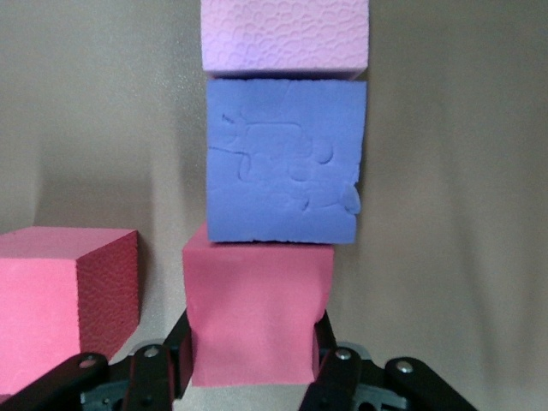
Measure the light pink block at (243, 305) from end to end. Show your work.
Actual size ~ 5.5 cm
Endpoints: (187, 305), (325, 305)
Size in pixels = 325 - 187 = 138 px
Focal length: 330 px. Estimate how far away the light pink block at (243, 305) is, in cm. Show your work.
Distance from the camera = focal length * actual size / size in pixels = 330 * 5.5 / 138 = 13.2 cm
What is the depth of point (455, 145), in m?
0.183
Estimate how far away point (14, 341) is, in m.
0.132
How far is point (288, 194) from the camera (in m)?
0.127
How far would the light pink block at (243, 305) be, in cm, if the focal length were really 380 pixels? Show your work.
Distance from the camera = focal length * actual size / size in pixels = 380 * 5.5 / 138 = 15.1 cm
